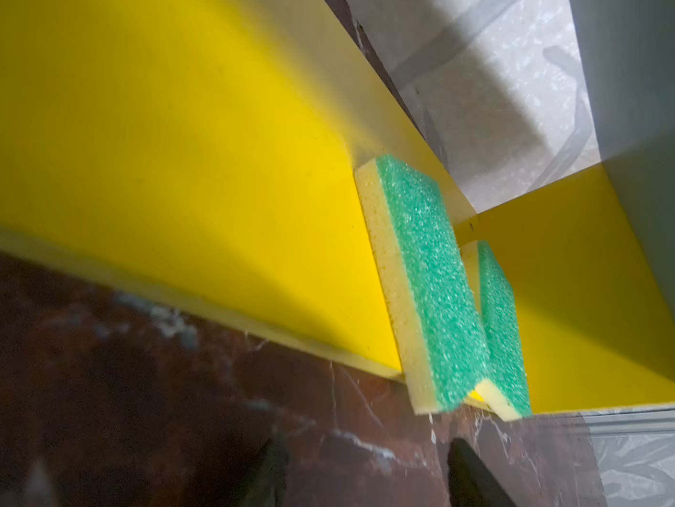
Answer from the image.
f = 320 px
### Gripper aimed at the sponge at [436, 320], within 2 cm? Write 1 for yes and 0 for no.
0

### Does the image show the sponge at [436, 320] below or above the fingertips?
above

